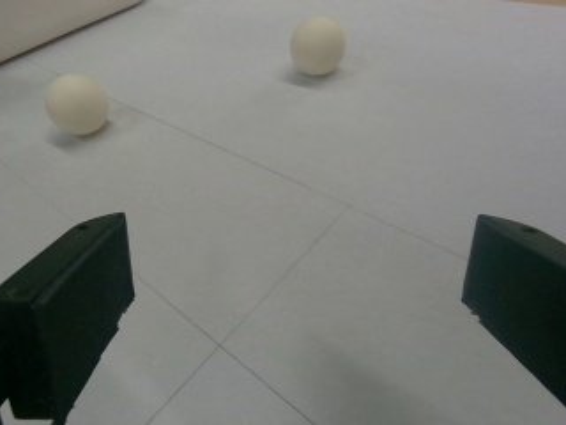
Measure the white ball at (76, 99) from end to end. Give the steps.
True span ≈ 3.8 cm
Opposite edges: (76, 75), (76, 133)
Span in pixels = 133 − 75 = 58 px
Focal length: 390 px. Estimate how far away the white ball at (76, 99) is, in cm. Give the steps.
Depth = focal length × true span / span in pixels = 390 × 3.8 / 58 = 25.6 cm
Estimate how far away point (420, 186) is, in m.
0.198
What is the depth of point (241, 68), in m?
0.315
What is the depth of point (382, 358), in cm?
13.9
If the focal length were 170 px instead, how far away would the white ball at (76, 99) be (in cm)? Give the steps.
Depth = focal length × true span / span in pixels = 170 × 3.8 / 58 = 11.1 cm
